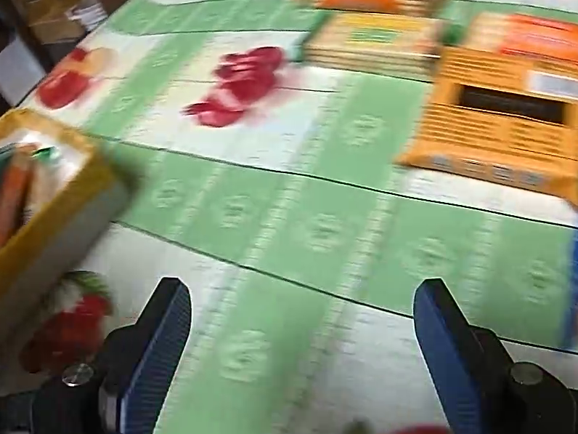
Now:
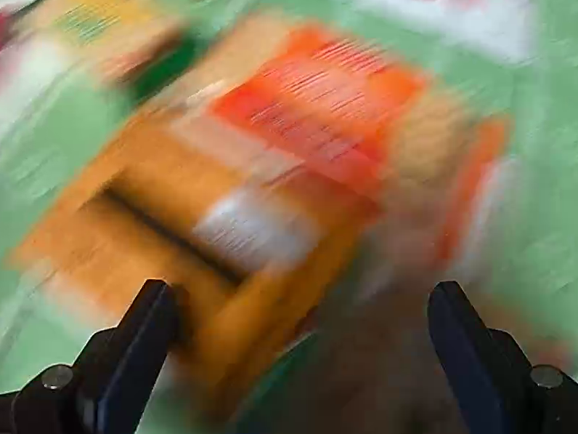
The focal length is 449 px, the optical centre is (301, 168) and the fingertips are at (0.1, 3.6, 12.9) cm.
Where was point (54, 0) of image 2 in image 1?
[329, 28]
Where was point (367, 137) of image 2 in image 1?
out of view
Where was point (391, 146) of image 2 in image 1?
out of view
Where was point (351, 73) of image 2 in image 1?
[553, 31]
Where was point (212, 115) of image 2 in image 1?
[496, 52]
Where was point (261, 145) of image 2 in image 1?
[530, 65]
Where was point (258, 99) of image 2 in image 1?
[514, 45]
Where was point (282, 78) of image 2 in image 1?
[519, 35]
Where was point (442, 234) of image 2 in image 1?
out of view
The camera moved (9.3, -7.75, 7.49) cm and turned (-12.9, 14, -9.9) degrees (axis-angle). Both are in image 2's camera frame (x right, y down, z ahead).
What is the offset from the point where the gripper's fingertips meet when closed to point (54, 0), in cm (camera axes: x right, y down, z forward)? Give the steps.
Same point in image 1: (329, 28)
Lens distortion: too large to triangulate
Estimated depth: about 18.5 cm
Right of the camera: about -12.2 cm
Down from the camera: about -8.3 cm
From the fingertips = (right, down, depth) - fingertips = (-12.2, -8.3, 18.5) - (0.1, 3.6, 12.9) = (-12.3, -11.9, 5.6) cm
Between the fingers? no
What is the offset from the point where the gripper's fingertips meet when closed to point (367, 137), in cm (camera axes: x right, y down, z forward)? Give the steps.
Same point in image 1: out of view, so can't triangulate
Estimated depth: about 14.8 cm
Right of the camera = (x - centre x) * depth / focal length = (367 - 301) * 14.8 / 449 = 2.2 cm
Down from the camera = (y - centre y) * depth / focal length = (137 - 168) * 14.8 / 449 = -1.0 cm
From the fingertips = (right, down, depth) - fingertips = (2.2, -1.0, 14.8) - (0.1, 3.6, 12.9) = (2.1, -4.6, 1.9) cm
Between the fingers? no
